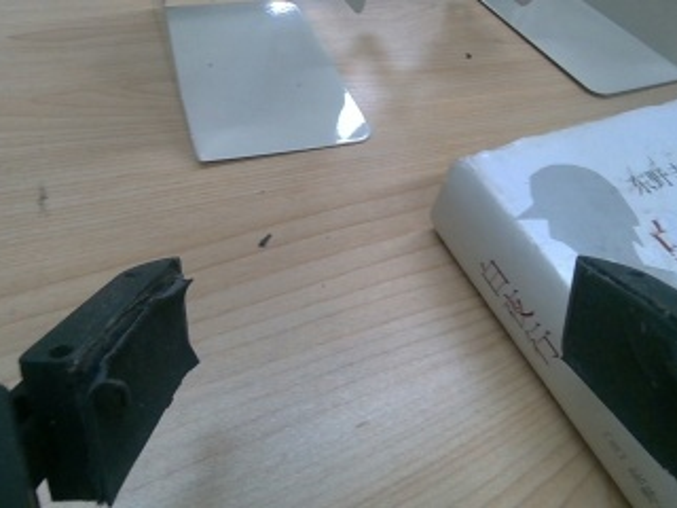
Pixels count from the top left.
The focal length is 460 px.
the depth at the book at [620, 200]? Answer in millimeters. 160 mm
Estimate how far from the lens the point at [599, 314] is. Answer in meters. 0.085 m
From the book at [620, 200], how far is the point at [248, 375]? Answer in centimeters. 14.0 cm
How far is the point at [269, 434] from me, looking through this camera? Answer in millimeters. 138 mm
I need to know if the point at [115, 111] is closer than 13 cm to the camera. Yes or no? no
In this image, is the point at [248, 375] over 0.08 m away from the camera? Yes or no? yes
